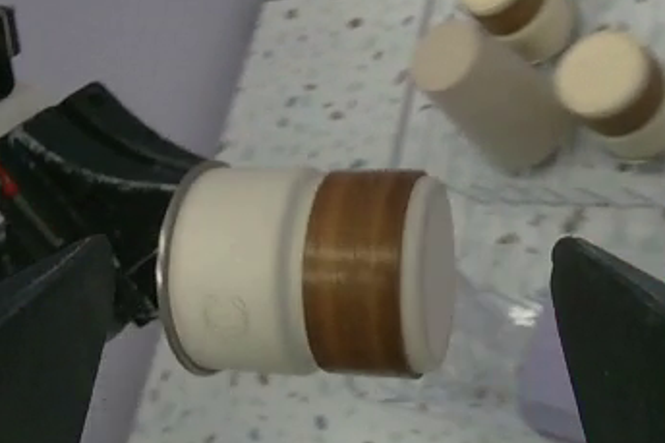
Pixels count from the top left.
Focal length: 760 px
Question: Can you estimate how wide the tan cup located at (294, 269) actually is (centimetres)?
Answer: ~6.8 centimetres.

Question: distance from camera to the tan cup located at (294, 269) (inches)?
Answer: ~9.5 inches.

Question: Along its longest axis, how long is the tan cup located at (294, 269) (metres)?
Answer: ~0.100 metres.

